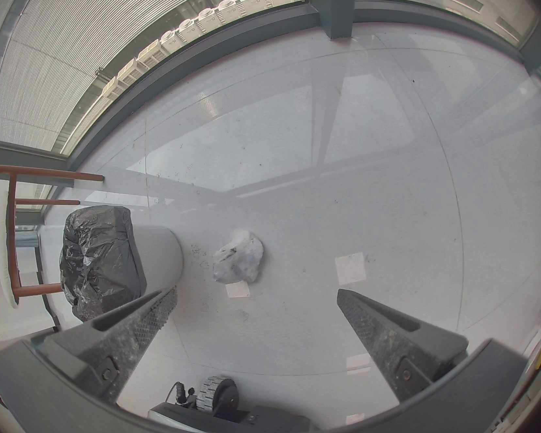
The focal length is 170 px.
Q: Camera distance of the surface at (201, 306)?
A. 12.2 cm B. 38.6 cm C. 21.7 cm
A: B.
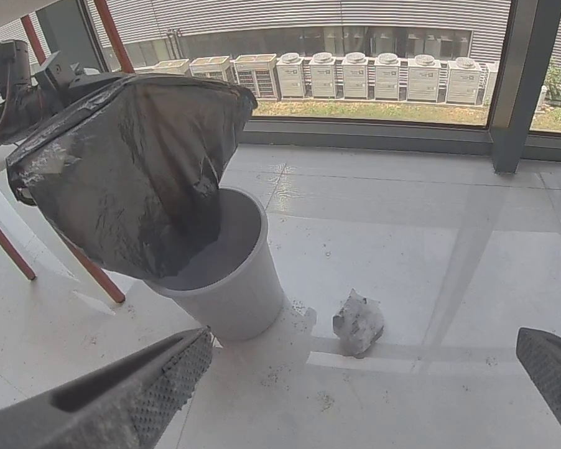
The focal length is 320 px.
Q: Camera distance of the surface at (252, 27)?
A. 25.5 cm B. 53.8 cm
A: B.
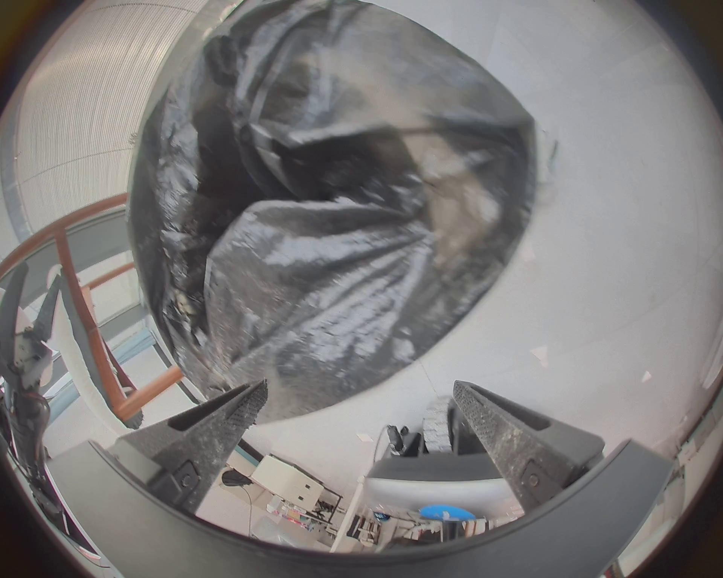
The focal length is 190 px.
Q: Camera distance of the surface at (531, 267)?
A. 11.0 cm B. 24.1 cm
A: B.
